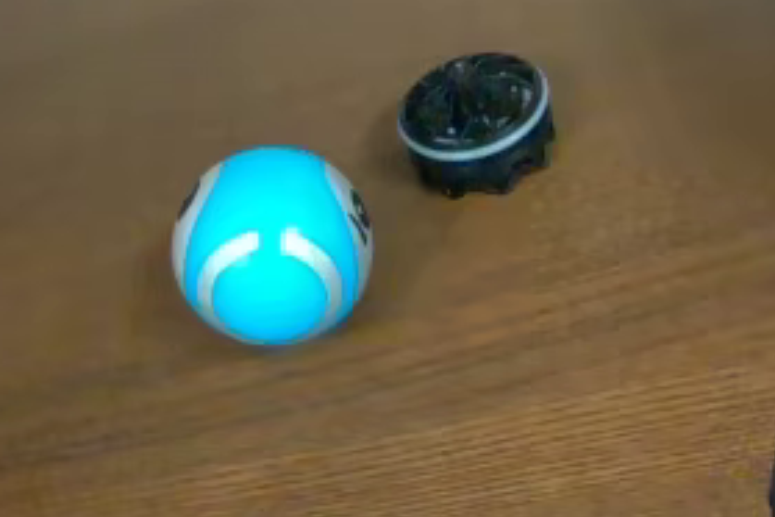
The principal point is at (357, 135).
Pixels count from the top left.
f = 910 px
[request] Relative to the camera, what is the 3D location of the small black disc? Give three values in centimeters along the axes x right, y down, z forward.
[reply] (4.1, -0.5, 30.4)
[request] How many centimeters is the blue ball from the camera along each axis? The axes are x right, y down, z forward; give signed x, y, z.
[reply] (-2.2, 3.1, 25.0)
